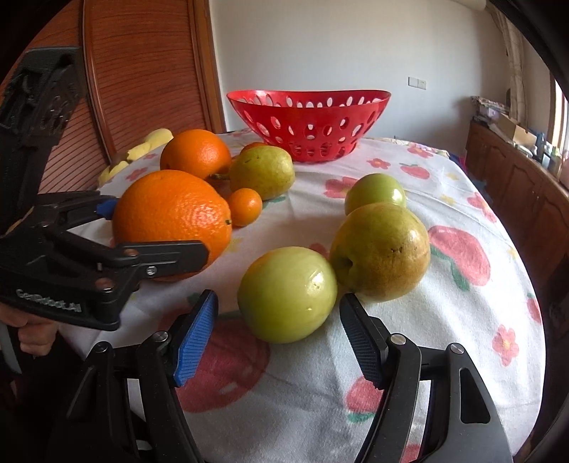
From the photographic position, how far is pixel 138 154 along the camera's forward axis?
1.951 feet

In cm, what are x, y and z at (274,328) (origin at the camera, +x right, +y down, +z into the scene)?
(-0.2, 3.9, 8.8)

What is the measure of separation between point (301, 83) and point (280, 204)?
2.003 meters

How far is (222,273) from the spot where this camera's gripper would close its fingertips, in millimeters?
51

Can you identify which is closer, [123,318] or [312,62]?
[123,318]

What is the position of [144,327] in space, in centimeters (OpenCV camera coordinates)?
(-9.1, 6.2, 11.9)

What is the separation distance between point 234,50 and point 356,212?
237.7 cm

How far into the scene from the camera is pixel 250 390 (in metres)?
0.093

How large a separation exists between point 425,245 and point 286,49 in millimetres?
2167

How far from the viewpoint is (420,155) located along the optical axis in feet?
1.039

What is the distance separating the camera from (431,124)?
4.690 ft

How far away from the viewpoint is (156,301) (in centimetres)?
13.6

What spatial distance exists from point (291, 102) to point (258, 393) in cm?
44.6

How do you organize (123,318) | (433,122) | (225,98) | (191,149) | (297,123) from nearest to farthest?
(123,318) < (191,149) < (297,123) < (433,122) < (225,98)

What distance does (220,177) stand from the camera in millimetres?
216

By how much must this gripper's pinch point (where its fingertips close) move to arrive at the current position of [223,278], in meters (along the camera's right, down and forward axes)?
(-0.041, -0.006, 0.023)

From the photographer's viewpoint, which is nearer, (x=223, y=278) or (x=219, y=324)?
(x=219, y=324)

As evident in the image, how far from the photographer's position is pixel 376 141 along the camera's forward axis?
36.2 cm

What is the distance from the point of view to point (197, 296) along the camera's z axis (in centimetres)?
13.9

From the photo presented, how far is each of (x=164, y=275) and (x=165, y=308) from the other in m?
0.056

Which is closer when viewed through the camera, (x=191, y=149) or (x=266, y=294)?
(x=266, y=294)

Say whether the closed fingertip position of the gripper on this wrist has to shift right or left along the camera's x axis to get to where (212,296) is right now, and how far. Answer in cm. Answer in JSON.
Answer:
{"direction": "left", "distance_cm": 3.5}

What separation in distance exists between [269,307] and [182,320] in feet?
0.124

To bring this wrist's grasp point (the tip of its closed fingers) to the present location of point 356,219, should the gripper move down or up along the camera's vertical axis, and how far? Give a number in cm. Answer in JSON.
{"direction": "up", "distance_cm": 4.5}

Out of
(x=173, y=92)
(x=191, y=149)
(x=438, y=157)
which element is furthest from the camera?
(x=173, y=92)

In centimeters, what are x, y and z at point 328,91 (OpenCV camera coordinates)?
(9.9, -28.7, 35.9)

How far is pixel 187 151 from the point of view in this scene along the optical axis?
0.197 m
